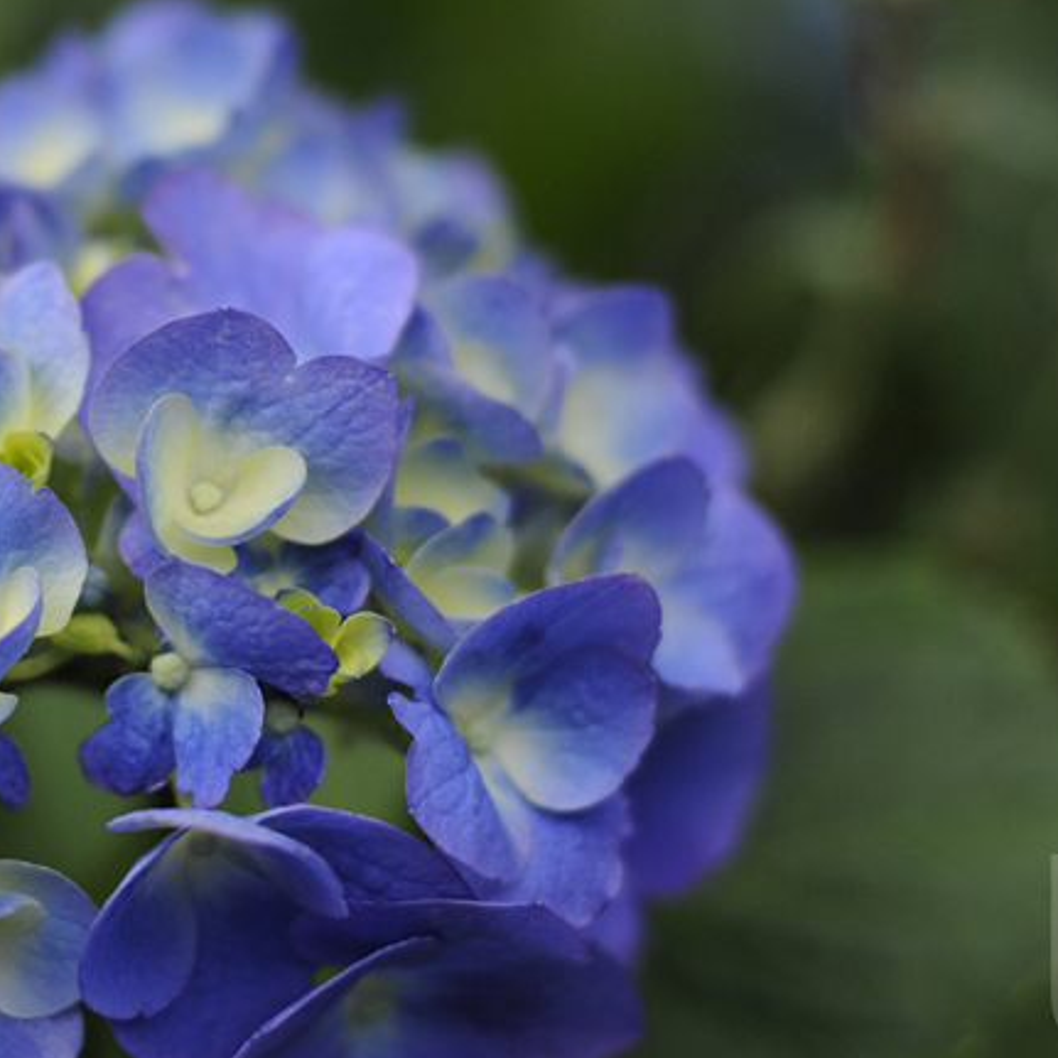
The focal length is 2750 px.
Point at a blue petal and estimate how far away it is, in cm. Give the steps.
Location: (506, 980)
Edges: (300, 921), (639, 1034)
Size in the image = √((639 − 300)² + (1034 − 921)²) = 357 px
True size ≈ 3.1 cm
Distance = focal length × true size ÷ size in the image = 2750 × 3.1 ÷ 357 = 23.9 cm
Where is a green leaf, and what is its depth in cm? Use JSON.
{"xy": [877, 867], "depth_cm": 30.1}
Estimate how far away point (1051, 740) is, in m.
0.31
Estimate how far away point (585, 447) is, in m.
0.27
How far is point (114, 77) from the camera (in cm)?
29.0
